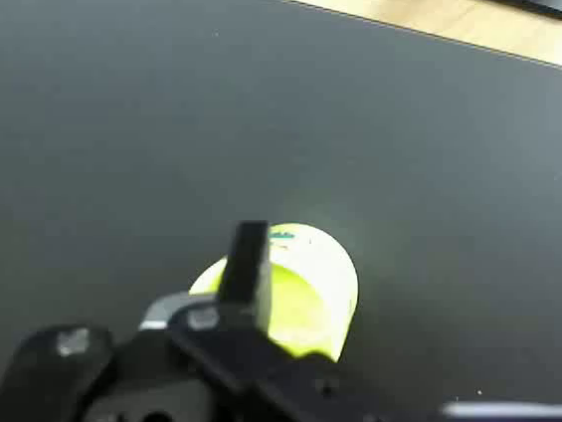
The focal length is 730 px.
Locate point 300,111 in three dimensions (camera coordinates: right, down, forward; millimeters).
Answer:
(13, -63, 460)

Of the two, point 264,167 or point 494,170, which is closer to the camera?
point 494,170

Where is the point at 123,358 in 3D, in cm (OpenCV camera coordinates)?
(-2.4, 2.3, 11.6)

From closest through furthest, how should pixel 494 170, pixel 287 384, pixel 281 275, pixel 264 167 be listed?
pixel 287 384, pixel 281 275, pixel 494 170, pixel 264 167

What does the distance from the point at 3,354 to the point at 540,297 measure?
36.5cm

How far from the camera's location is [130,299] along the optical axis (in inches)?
19.79

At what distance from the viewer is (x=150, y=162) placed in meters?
0.485

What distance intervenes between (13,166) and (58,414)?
1.444 feet

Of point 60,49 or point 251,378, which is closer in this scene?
point 251,378

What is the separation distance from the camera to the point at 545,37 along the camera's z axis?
3.910 feet

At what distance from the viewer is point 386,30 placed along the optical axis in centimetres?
44.2

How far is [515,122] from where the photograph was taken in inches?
17.07

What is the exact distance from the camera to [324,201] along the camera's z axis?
465mm

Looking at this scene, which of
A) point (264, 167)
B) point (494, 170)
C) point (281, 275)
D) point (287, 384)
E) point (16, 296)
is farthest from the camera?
point (16, 296)

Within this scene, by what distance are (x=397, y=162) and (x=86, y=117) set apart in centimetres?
20.7

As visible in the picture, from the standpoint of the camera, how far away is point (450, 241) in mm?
453

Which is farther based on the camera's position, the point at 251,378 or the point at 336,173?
the point at 336,173

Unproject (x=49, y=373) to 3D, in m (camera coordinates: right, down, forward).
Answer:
(-0.032, 0.022, 0.104)

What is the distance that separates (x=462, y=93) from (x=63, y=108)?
0.260m

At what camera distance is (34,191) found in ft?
1.657

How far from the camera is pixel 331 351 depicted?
37.4cm

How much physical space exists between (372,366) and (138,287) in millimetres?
164

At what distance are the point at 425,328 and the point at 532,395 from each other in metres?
0.079
